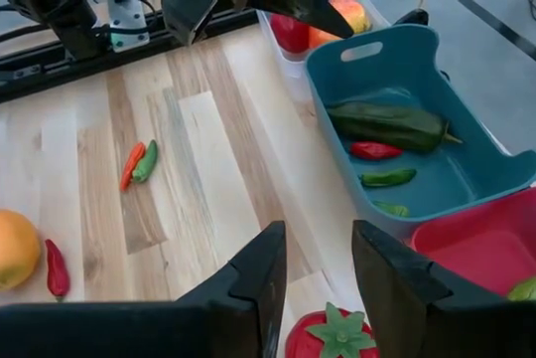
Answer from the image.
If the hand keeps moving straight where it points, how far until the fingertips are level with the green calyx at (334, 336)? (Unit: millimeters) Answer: About 66 millimeters
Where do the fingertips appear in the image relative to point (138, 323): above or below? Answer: Above
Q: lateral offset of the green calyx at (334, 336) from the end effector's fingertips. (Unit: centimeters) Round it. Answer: Right by 2 centimeters
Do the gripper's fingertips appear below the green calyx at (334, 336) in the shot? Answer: No
